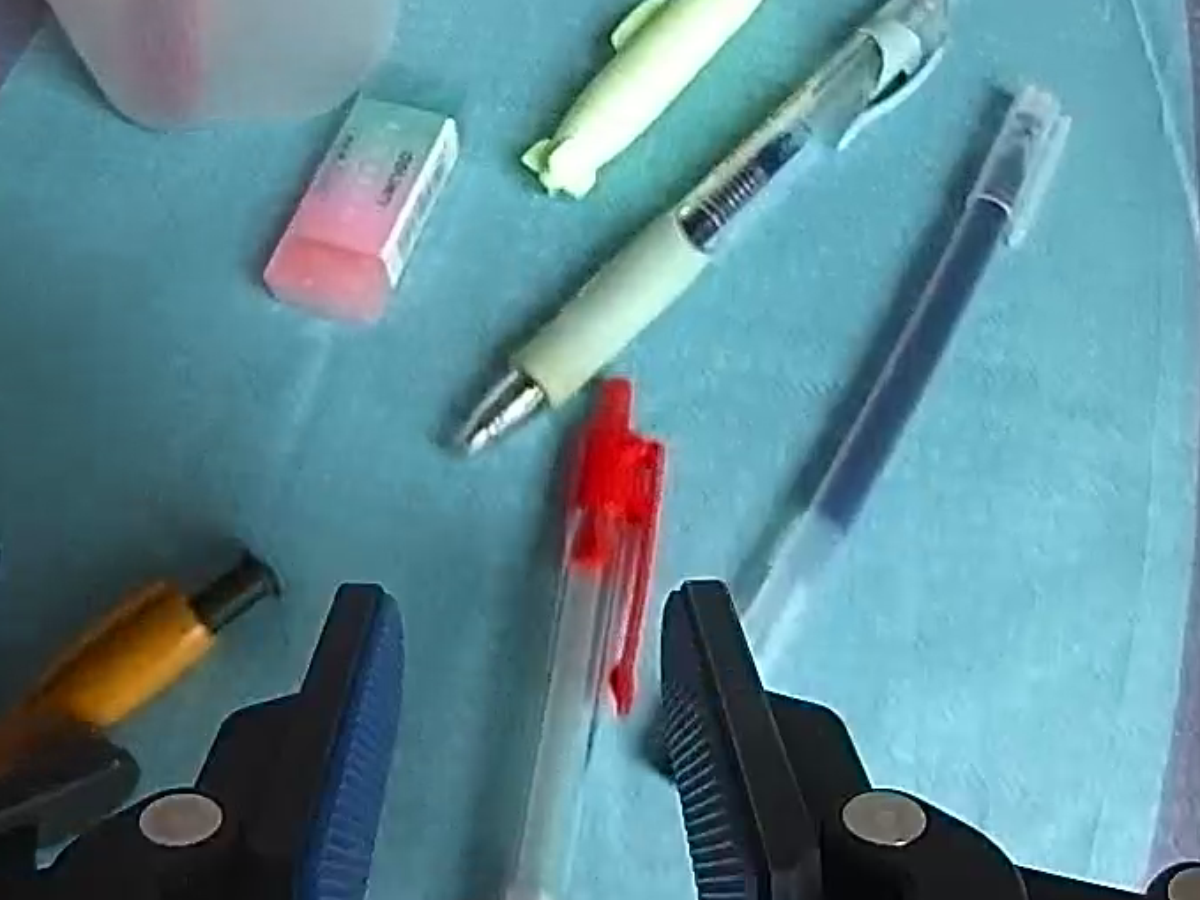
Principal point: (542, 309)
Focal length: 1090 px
Q: Find the pink eraser in the camera frame (x right, y up, z backward) and report its coordinates in cm.
A: (-2.9, 1.8, -18.2)
